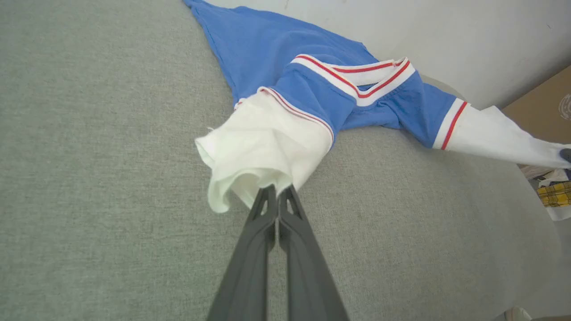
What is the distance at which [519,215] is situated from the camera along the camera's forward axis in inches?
13.63

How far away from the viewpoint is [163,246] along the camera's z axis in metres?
0.145

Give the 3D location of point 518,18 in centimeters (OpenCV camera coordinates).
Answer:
(66.7, -39.2, 57.8)

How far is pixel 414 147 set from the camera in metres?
0.307

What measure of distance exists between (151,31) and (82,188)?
0.630ft

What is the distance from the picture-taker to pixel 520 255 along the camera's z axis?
29.0cm

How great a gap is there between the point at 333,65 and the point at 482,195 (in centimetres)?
30.0

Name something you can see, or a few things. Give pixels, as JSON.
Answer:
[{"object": "brown cardboard box", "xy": [541, 107]}, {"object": "yellow plaid cloth", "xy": [555, 194]}]

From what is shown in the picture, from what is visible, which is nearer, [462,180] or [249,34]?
[249,34]

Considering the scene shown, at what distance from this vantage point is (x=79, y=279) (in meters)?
0.122

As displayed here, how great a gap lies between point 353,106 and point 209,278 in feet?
0.700

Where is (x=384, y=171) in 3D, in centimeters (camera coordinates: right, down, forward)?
(11.8, 2.0, 25.9)

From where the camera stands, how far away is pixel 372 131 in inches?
11.27

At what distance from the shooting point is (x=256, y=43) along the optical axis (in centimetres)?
26.7

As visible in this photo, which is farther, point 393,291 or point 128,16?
point 128,16

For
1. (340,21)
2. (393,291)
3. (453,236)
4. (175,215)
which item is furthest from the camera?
(340,21)

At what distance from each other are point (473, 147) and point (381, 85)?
0.132 meters

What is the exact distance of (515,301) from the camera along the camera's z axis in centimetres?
24.4
